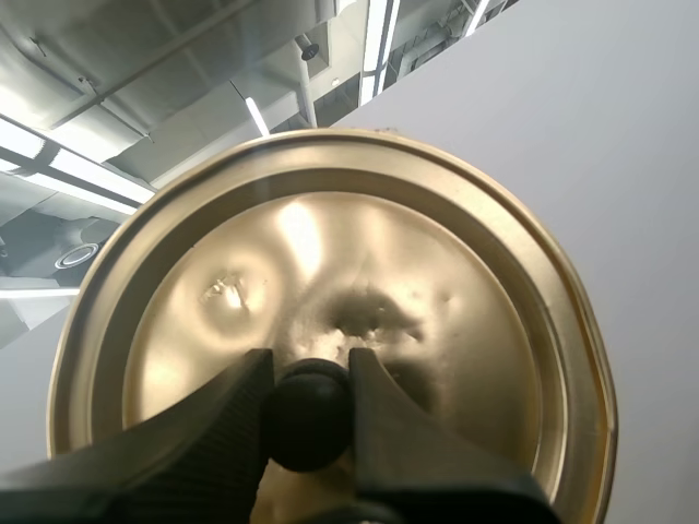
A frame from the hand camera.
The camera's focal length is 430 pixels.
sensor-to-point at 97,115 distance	26.3 inches
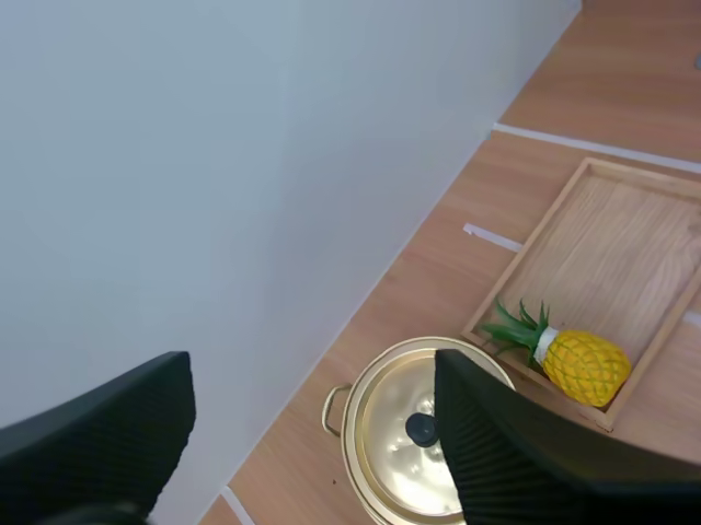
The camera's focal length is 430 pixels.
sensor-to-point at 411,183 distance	21.2 inches
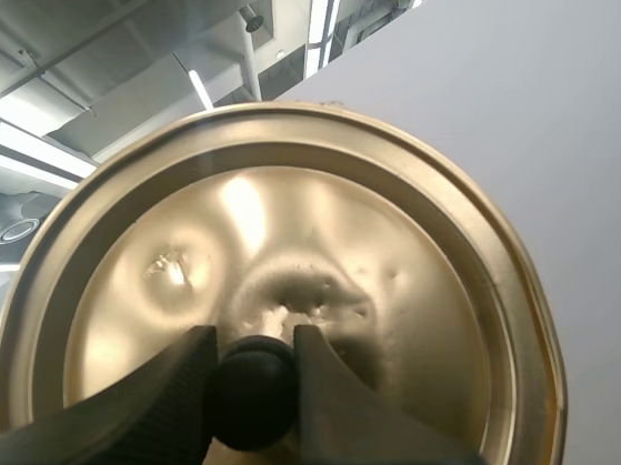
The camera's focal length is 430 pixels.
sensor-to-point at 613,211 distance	17.8 inches
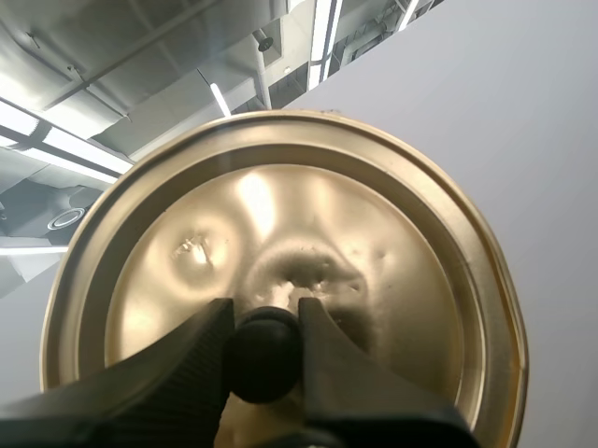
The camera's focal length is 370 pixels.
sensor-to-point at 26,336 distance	14.2 inches
